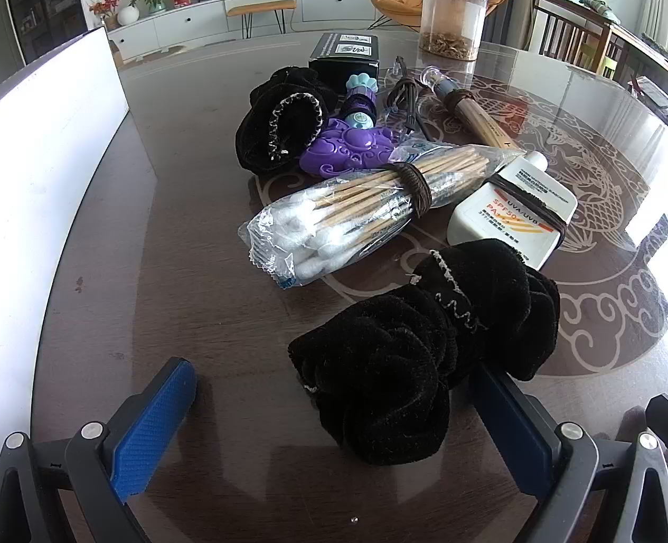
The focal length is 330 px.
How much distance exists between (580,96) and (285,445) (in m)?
0.549

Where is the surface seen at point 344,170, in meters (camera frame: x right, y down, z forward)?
(0.006, -0.053, 0.166)

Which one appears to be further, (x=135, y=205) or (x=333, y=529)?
(x=135, y=205)

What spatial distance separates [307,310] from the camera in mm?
135

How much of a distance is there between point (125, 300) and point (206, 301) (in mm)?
45

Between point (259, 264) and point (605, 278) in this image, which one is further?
point (605, 278)

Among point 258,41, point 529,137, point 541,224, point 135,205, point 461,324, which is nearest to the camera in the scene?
point 461,324

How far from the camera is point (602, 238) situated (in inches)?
6.37

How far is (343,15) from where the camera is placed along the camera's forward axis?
2.066 meters

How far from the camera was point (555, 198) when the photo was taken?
0.153m

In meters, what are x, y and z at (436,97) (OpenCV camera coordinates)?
(0.095, -0.159, 0.258)

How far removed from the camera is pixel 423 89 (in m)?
0.267

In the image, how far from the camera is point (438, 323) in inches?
3.60

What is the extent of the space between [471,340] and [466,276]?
2.0 cm

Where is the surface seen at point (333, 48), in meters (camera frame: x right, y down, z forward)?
(0.000, -0.200, 0.243)

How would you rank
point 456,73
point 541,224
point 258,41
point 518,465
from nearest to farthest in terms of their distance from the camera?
1. point 518,465
2. point 541,224
3. point 456,73
4. point 258,41

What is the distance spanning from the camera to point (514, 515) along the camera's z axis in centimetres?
8.3

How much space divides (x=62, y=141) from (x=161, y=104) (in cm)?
14.2

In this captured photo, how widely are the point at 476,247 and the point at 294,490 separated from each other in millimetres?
104

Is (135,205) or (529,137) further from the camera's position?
(529,137)

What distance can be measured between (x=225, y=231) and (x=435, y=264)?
107 millimetres

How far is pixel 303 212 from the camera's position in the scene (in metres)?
0.117

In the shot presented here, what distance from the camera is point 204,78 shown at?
0.973ft
